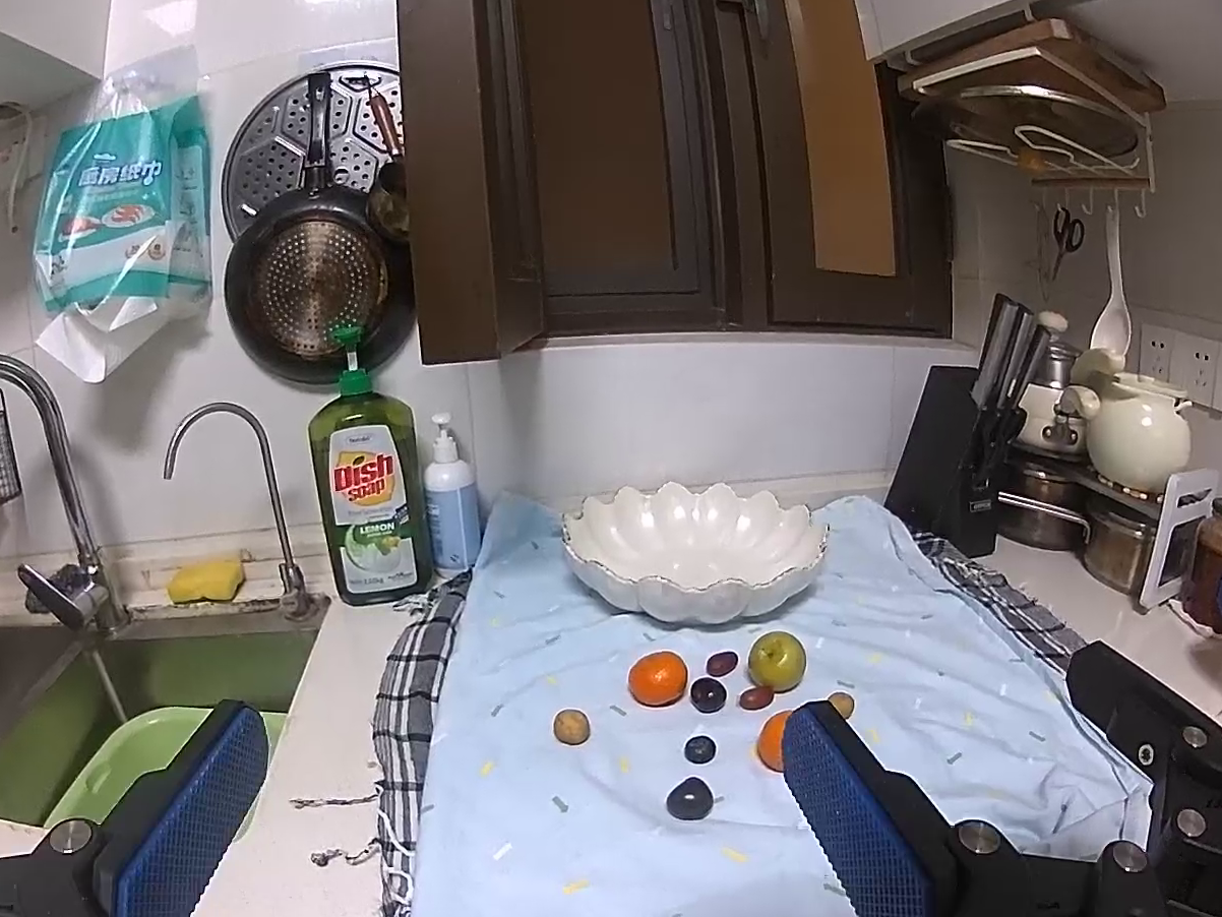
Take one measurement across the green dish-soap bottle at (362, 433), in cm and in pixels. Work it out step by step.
Actual span ~ 29.3 cm
Endpoints: (347, 328), (386, 600)
Span in the image = sqrt((386 - 347)**2 + (600 - 328)**2) = 275 px
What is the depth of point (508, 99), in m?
0.567
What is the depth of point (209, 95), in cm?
54.8
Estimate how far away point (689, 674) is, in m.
0.501
